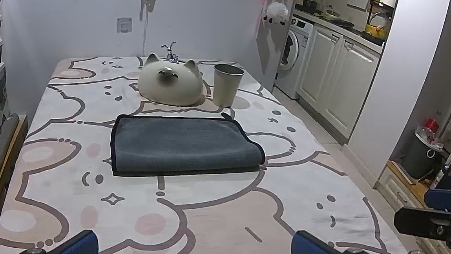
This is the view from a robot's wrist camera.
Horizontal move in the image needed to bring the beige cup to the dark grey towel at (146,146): left.
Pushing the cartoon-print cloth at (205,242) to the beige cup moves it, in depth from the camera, farther
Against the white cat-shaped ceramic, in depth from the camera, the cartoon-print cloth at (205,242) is closer.
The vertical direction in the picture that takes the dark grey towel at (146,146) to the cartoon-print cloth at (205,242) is down.
